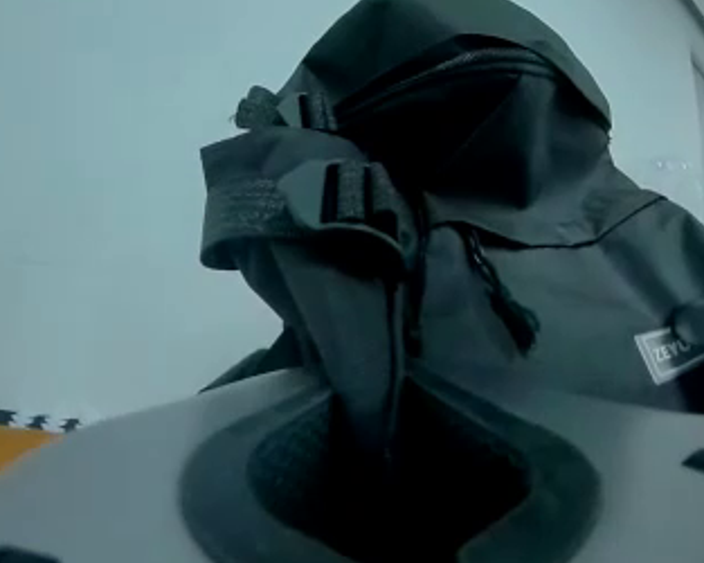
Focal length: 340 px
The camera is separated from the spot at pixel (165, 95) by 19 inches.
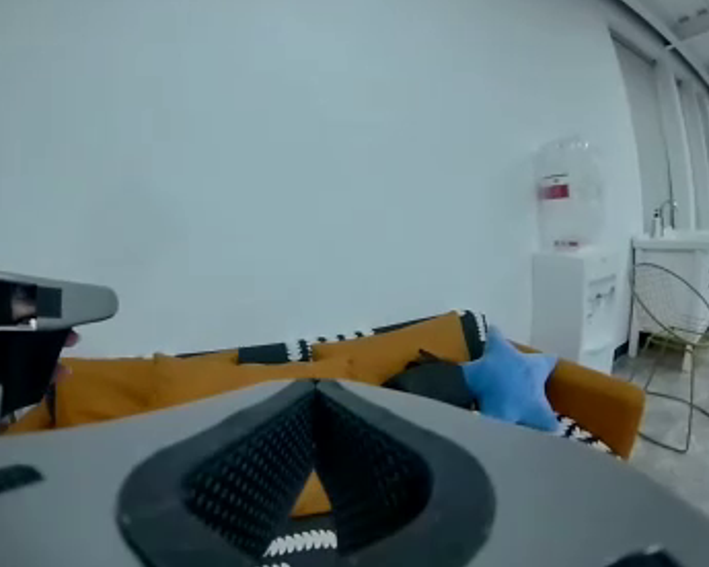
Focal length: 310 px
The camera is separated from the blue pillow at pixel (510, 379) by 34 inches.
